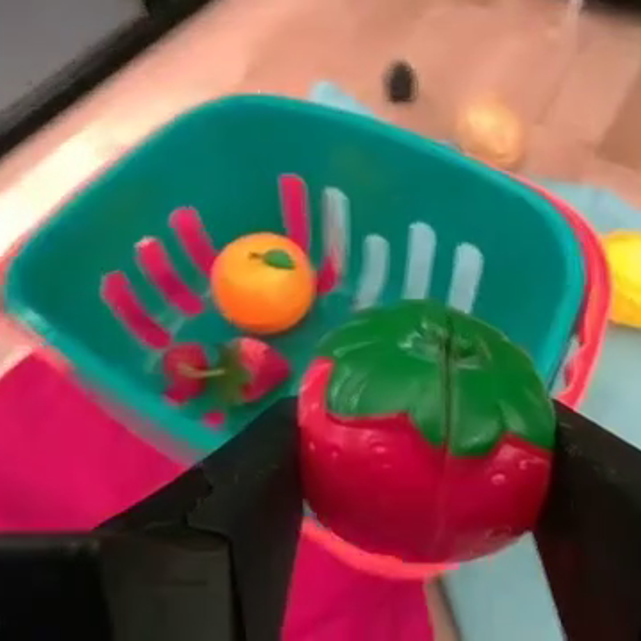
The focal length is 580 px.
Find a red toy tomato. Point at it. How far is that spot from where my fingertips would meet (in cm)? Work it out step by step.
Where the fingertips would meet: at (404, 428), depth ≈ 11.0 cm
Red toy tomato: at (426, 410), depth ≈ 8.0 cm
Ahead = object depth − fingertip depth = 8.0 − 11.0 = -3.0 cm
Right of the fingertips ≈ 0.0 cm
Down from the fingertips ≈ -0.8 cm
Distance = √(ahead² + right² + down²) = √((-3.0)² + 0.0² + (-0.8)²) = 3.1 cm
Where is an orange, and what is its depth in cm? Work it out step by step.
Location: (260, 269)
Edge pixels: (212, 283), (314, 283)
Apparent span = 314 − 212 = 102 px
True span ≈ 5.2 cm
Depth = focal length × true span / apparent span = 580 × 5.2 / 102 = 29.6 cm
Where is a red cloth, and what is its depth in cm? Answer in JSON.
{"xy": [38, 469], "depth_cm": 28.4}
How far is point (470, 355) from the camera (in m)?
0.09
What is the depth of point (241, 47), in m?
0.50
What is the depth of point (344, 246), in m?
0.32
